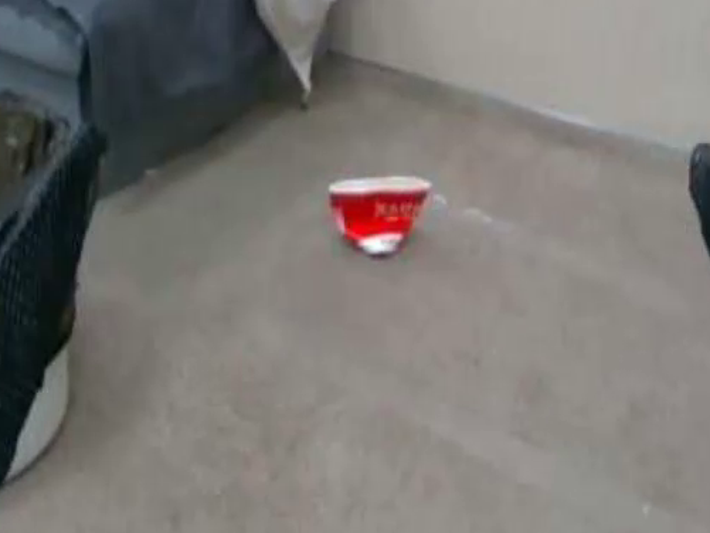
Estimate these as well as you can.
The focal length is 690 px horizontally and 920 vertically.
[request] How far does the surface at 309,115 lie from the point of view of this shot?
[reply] About 147.0 centimeters
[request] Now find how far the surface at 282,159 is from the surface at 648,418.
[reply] About 73.4 centimeters
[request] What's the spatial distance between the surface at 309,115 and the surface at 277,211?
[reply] About 34.0 centimeters
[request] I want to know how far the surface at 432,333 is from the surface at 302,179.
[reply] About 40.5 centimeters
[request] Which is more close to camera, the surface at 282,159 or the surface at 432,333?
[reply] The surface at 432,333
